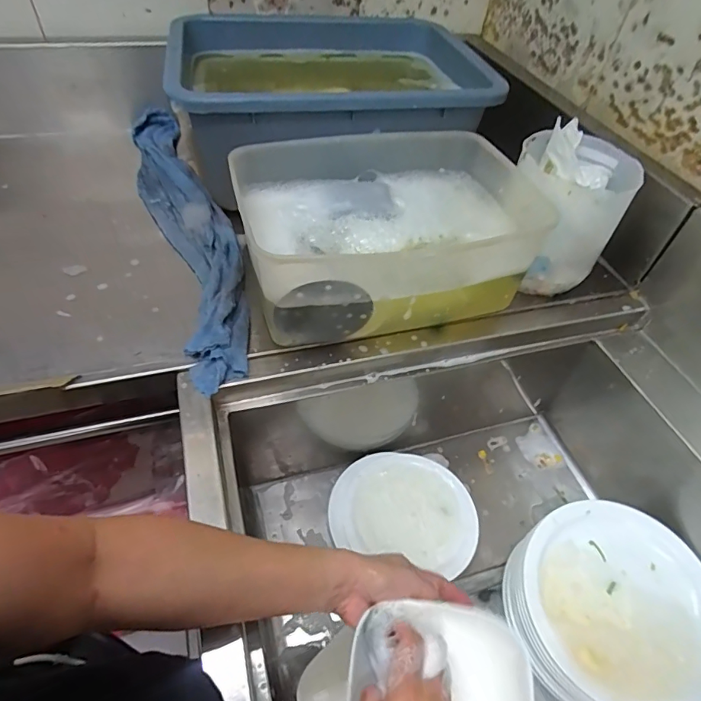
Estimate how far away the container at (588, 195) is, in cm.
65.0
